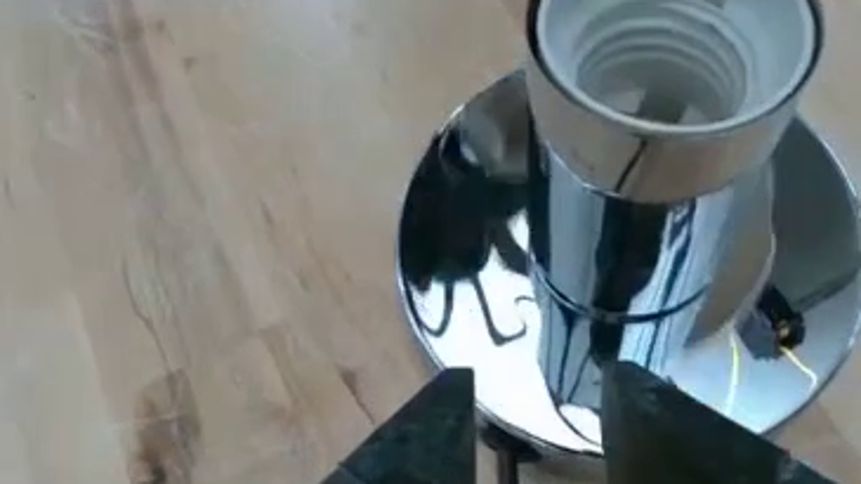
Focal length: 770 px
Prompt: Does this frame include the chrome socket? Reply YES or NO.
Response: YES.

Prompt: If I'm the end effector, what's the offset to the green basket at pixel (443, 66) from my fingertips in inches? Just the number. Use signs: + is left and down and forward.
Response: Green basket not found.

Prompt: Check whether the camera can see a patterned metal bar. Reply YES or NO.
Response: NO.

